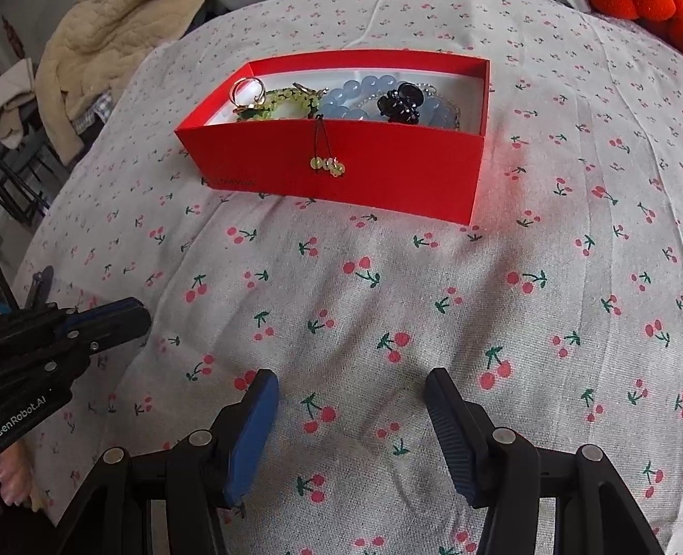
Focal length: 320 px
> How far into the scene is the spot at pixel (298, 321), counting from the camera (mm)?
~145 mm
> Taking depth into account, what's the distance between the spot at pixel (531, 132) and the spot at pixel (593, 174) (mm)?
~53 mm
> Looking at this photo, what's the depth of the spot at pixel (486, 144) (mm)?
~176 mm
> From where this photo was taken, how far away is the spot at pixel (309, 279) (mm)?
~157 mm
